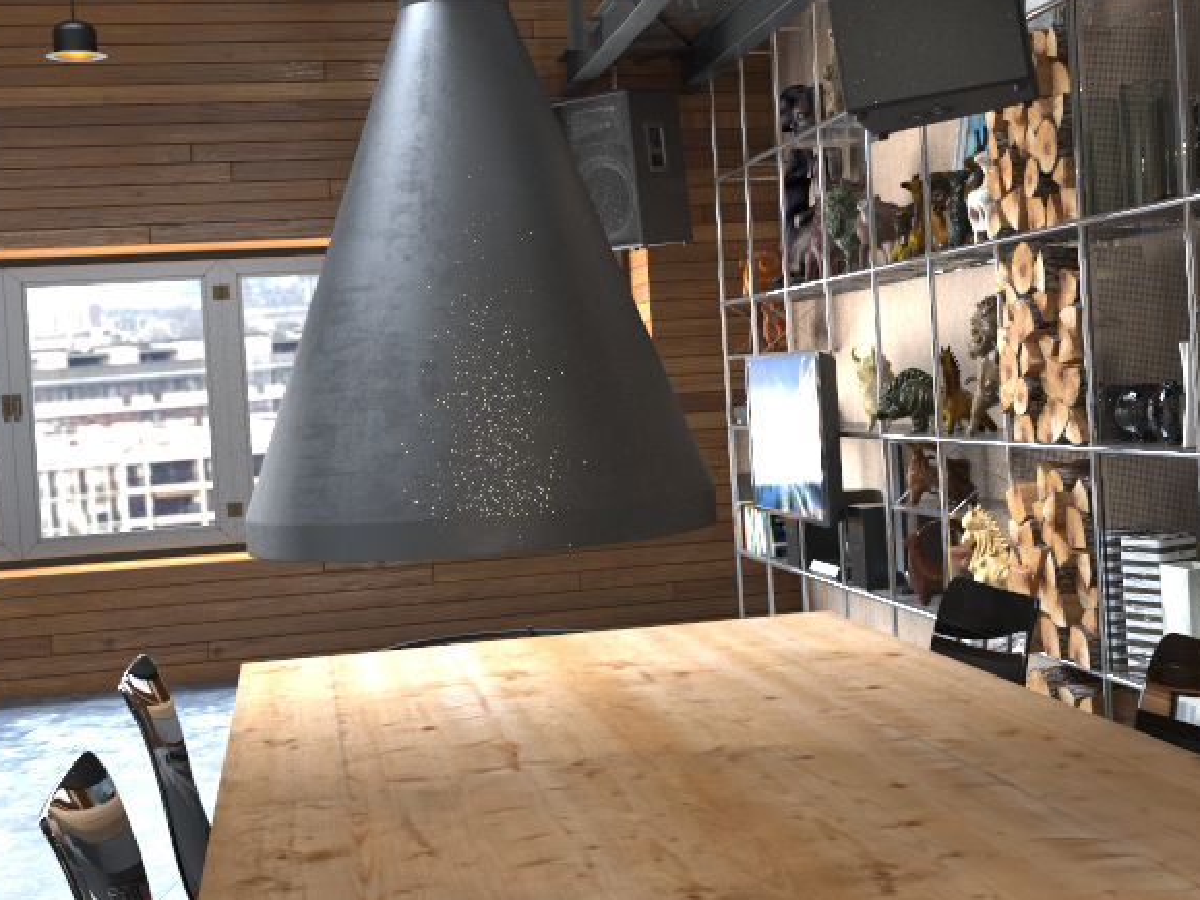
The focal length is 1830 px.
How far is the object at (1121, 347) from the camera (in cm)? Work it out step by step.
Endpoints: (1059, 344), (1179, 349)
Physical size ≈ 31.1 cm
Size in the image = √((1179 − 1059)² + (349 − 344)²) = 120 px
Depth = focal length × physical size ÷ size in the image = 1830 × 31.1 ÷ 120 = 474.3 cm
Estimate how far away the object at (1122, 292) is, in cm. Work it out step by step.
Endpoints: (1064, 287), (1184, 292)
Physical size ≈ 31.2 cm
Size in the image = √((1184 − 1064)² + (292 − 287)²) = 120 px
Depth = focal length × physical size ÷ size in the image = 1830 × 31.2 ÷ 120 = 475.8 cm
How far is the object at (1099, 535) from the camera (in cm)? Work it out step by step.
Endpoints: (1055, 497), (1155, 533)
Physical size ≈ 27.5 cm
Size in the image = √((1155 − 1055)² + (533 − 497)²) = 106 px
Depth = focal length × physical size ÷ size in the image = 1830 × 27.5 ÷ 106 = 474.8 cm
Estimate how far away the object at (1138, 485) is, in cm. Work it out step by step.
Endpoints: (1095, 490), (1195, 489)
Physical size ≈ 25.7 cm
Size in the image = √((1195 − 1095)² + (490 − 489)²) = 100 px
Depth = focal length × physical size ÷ size in the image = 1830 × 25.7 ÷ 100 = 470.3 cm
